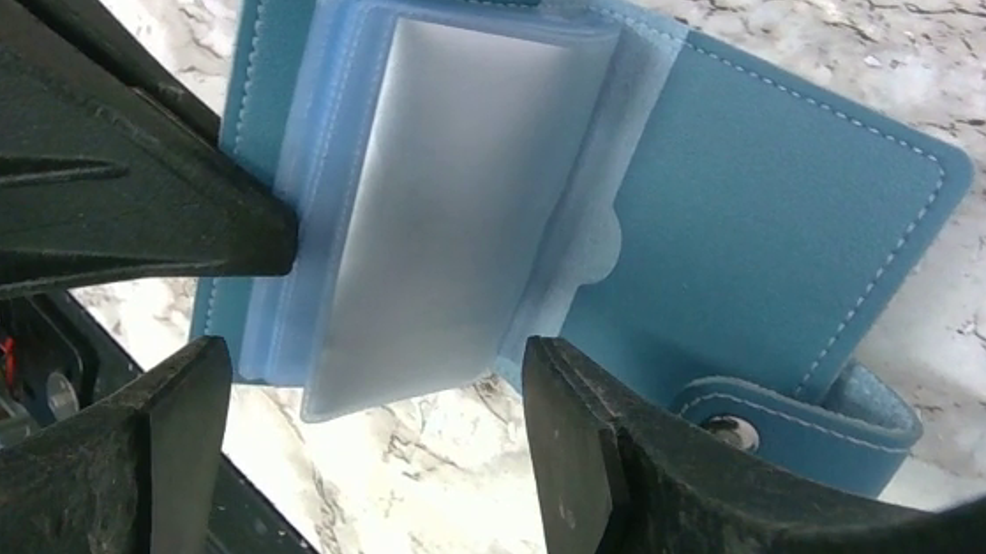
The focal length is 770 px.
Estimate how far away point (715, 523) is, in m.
0.062
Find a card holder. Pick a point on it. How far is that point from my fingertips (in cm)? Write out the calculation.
Where the fingertips would meet: pixel (377, 350), depth ~ 14.9 cm
Card holder: pixel (554, 172), depth ~ 16.1 cm
Ahead = object depth - fingertip depth = 16.1 - 14.9 = 1.2 cm
Right of the fingertips ~ 3.6 cm
Down from the fingertips ~ -3.6 cm
Distance = sqrt(ahead**2 + right**2 + down**2) = sqrt(1.2**2 + 3.6**2 + (-3.6)**2) = 5.2 cm
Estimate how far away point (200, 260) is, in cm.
14.9
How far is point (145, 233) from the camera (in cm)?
14.7
